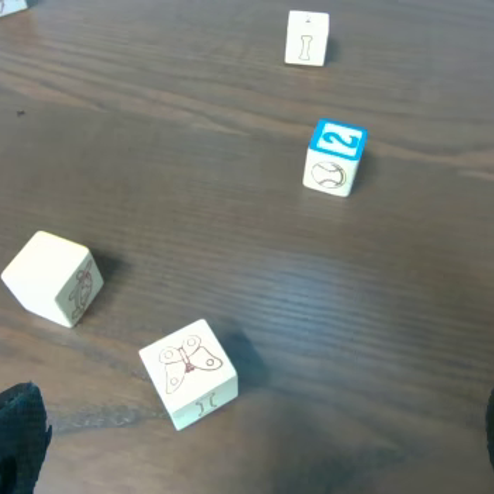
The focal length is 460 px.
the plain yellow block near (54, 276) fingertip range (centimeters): 14.2
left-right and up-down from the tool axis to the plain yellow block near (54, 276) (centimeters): left 9.1 and down 2.3
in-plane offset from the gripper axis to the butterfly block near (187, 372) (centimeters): left 2.9 and down 4.8
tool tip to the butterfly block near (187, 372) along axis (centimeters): 7.3
